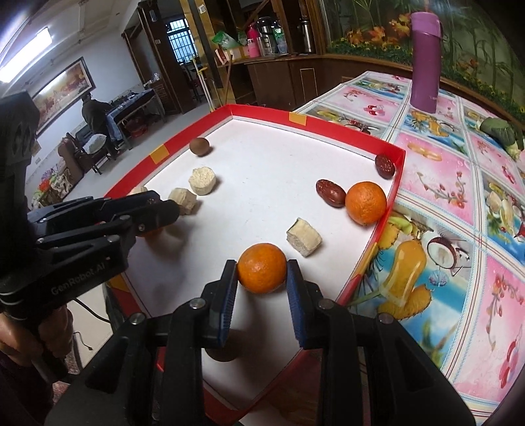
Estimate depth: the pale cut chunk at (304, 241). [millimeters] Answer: The pale cut chunk at (304, 241) is at a depth of 128 millimeters.
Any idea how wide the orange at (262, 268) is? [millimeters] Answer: The width of the orange at (262, 268) is 28 millimeters.
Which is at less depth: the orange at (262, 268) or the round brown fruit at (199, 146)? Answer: Weighing the orange at (262, 268) against the round brown fruit at (199, 146) for camera distance, the nearer is the orange.
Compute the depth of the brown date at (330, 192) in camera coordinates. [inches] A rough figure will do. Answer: The z-distance from the camera to the brown date at (330, 192) is 6 inches.
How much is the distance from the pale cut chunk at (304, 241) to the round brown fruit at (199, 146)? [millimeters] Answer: In the real scene, the pale cut chunk at (304, 241) and the round brown fruit at (199, 146) are separated by 177 millimeters, point to point.
